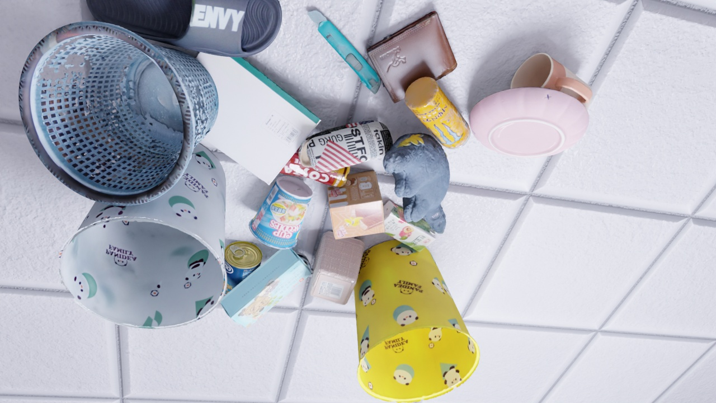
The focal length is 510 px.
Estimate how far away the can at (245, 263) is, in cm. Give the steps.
Endpoints: (231, 242), (230, 290)
Physical span: about 9.6 cm
Span in pixels = sqrt((231 - 230)^2 + (290 - 242)^2) = 48 px
Distance = focal length * physical span / span in pixels = 510 * 9.6 / 48 = 102.0 cm
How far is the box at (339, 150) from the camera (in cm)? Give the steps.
Endpoints: (298, 158), (390, 133)
Physical span: about 16.1 cm
Span in pixels = sqrt((390 - 298)^2 + (158 - 133)^2) = 95 px
Distance = focal length * physical span / span in pixels = 510 * 16.1 / 95 = 86.4 cm
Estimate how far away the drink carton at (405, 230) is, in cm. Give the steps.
Endpoints: (383, 209), (435, 240)
Physical span: about 12.1 cm
Span in pixels = sqrt((435 - 383)^2 + (240 - 209)^2) = 61 px
Distance = focal length * physical span / span in pixels = 510 * 12.1 / 61 = 101.2 cm
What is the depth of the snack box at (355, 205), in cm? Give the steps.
Endpoints: (352, 173), (361, 236)
Physical span: about 11.8 cm
Span in pixels = sqrt((361 - 352)^2 + (236 - 173)^2) = 64 px
Distance = focal length * physical span / span in pixels = 510 * 11.8 / 64 = 94.0 cm
